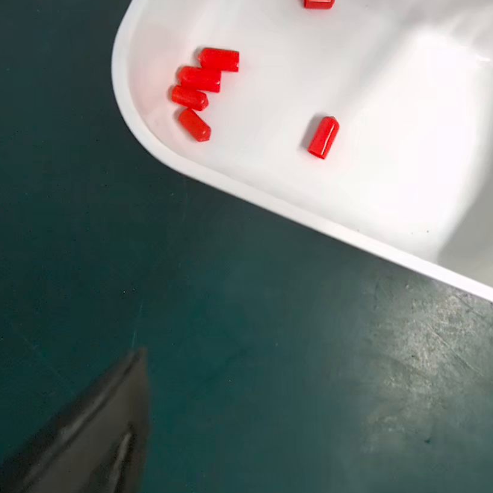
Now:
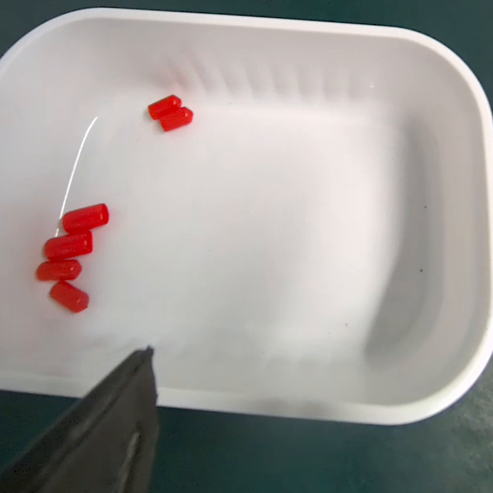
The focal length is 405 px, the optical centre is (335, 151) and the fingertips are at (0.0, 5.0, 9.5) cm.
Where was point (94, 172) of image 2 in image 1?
[234, 18]
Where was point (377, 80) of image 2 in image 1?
out of view
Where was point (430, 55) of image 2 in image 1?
out of view
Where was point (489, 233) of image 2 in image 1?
out of view
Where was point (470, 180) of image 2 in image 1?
out of view
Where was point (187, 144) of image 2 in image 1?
[321, 27]
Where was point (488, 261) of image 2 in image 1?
out of view
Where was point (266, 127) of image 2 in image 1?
[394, 40]
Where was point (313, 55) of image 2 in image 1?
out of view
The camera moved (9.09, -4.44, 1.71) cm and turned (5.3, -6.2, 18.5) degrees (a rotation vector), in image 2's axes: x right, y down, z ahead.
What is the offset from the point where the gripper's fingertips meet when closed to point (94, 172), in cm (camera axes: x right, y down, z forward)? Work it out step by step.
In image 1: (234, 18)
Lens distortion: small
Without the rotation = (234, 18) rotated by (-5.3, 6.2, -18.5) degrees = (251, 90)
Parallax in x = 251 - 94 = 157 px
Pixels from centre = 251 - 335 = -84 px
Depth = (focal length × move right - pixels from centre × move ahead) / parallax = (405 × 9.09 - (-84) × 1.71) / 157 = (3681.45 - (-143.64)) / 157 = 3825.09 / 157 = 24.4 cm
Right of the camera = (x - centre x) × depth / focal length = (94 - 335) × 24.4 / 405 = -14.5 cm
Down from the camera = (y - centre y) × depth / focal length = (172 - 151) × 24.4 / 405 = 1.3 cm
From the fingertips = (right, down, depth) - fingertips = (-14.5, 1.3, 24.4) - (0.0, 5.0, 9.5) = (-14.5, -3.7, 14.9) cm
If I closed now, would that point be between the fingertips? no
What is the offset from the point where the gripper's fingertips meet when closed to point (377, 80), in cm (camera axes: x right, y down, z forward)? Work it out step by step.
In image 1: out of view, so can't triangulate
Depth by eye ≈ 23.5 cm
Right of the camera ≈ 2.4 cm
Down from the camera ≈ -3.8 cm
From the fingertips = (right, down, depth) - fingertips = (2.4, -3.8, 23.5) - (0.0, 5.0, 9.5) = (2.4, -8.8, 14.0) cm
If I closed now, would that point be between the fingertips? no
